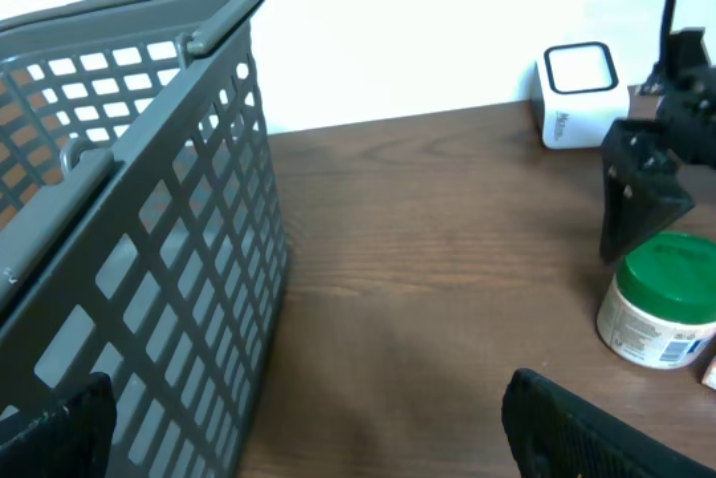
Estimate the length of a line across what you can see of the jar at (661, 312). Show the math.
Real size: about 10.0 cm
Endpoints: (637, 363), (699, 238)
Apparent size = sqrt((699 - 637)^2 + (363 - 238)^2) = 140 px
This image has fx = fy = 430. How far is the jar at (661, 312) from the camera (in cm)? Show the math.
Distance from the camera = focal length * real size / apparent size = 430 * 10.0 / 140 = 30.7 cm
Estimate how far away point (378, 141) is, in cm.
62.4
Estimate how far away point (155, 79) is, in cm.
38.1
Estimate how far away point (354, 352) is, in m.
0.384
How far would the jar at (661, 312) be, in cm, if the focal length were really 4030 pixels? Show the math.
Distance from the camera = focal length * real size / apparent size = 4030 * 10.0 / 140 = 287.9 cm
